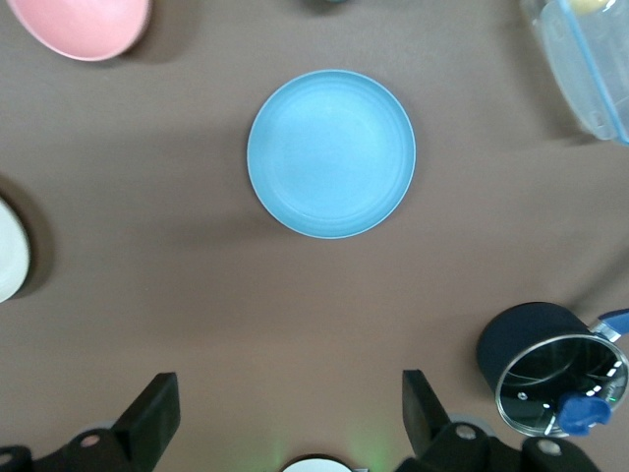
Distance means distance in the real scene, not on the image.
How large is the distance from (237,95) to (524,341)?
1.577 ft

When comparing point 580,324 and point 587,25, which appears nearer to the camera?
point 587,25

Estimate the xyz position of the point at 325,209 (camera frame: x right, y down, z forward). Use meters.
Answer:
(0.011, -0.036, 0.497)

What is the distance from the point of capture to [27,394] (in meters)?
0.612

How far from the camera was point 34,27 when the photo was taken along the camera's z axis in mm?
392

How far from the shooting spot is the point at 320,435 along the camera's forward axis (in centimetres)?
64.8

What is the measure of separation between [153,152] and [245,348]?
1.019ft

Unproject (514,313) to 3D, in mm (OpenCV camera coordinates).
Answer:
(286, 110, 548)

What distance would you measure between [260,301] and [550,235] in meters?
0.412

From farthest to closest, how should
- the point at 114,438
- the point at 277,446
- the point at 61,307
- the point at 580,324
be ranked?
the point at 277,446 > the point at 61,307 > the point at 580,324 > the point at 114,438

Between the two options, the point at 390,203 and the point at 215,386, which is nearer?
the point at 390,203

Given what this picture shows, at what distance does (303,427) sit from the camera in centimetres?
64.1

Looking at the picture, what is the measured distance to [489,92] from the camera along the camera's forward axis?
44.9cm

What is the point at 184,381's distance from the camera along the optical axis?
1.980 ft

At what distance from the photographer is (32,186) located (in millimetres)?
488

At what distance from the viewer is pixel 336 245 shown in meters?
0.520

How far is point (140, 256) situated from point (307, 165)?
0.264 metres

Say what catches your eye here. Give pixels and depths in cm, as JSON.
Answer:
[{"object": "blue plate", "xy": [331, 151], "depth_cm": 47.2}]
